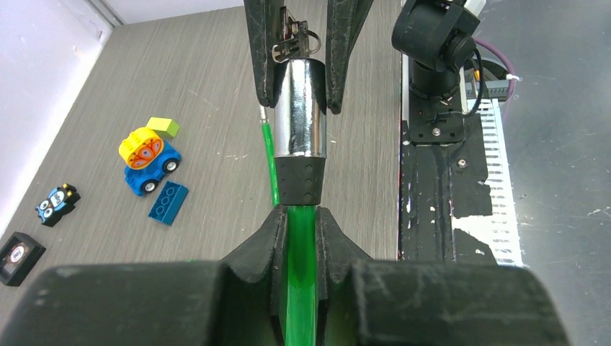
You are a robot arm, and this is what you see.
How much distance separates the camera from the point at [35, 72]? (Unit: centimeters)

Roughly 65.0 cm from the viewpoint.

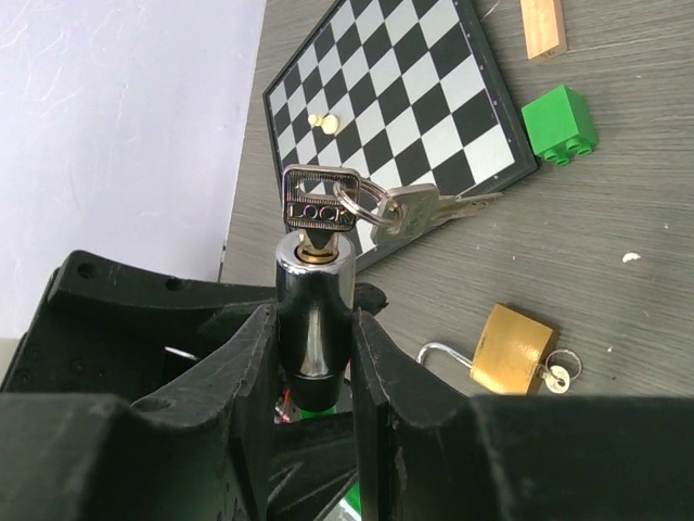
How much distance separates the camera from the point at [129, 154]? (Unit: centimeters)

Roughly 71.8 cm from the viewpoint.

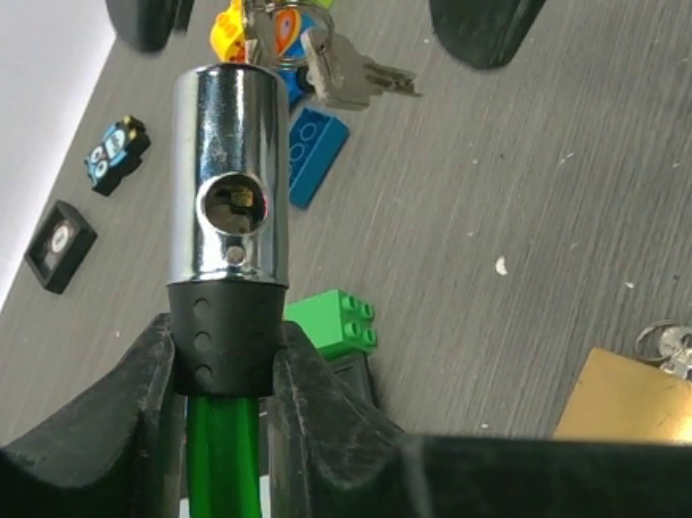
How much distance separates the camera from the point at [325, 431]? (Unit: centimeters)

Roughly 8.2 cm from the viewpoint.

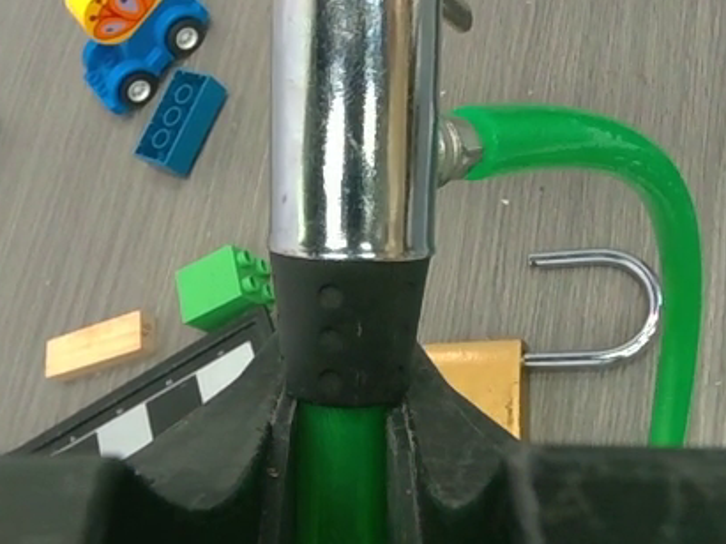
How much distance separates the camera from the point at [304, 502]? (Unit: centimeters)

Roughly 9.9 cm from the viewpoint.

